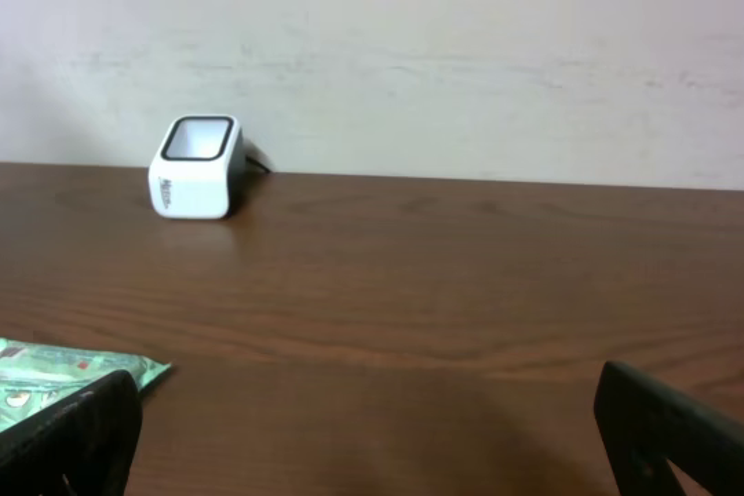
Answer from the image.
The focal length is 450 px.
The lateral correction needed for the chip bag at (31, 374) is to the left.
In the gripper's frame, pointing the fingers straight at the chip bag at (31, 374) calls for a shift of 20.4cm to the left and 11.5cm down.
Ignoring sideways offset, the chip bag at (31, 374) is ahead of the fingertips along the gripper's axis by 14.3cm.
